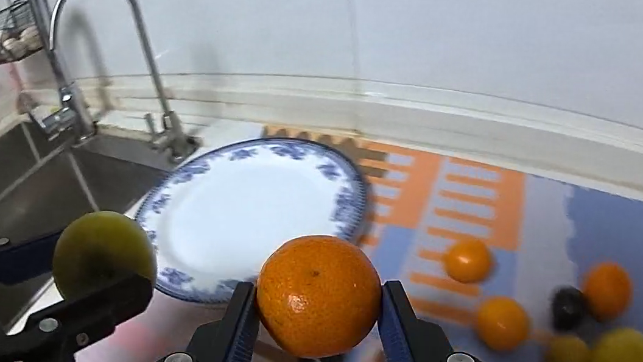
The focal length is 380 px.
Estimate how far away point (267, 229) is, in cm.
31.6
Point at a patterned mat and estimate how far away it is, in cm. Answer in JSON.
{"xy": [463, 191], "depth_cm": 32.5}
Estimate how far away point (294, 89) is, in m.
0.44
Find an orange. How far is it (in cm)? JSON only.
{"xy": [318, 300], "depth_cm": 10.5}
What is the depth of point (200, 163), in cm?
39.7
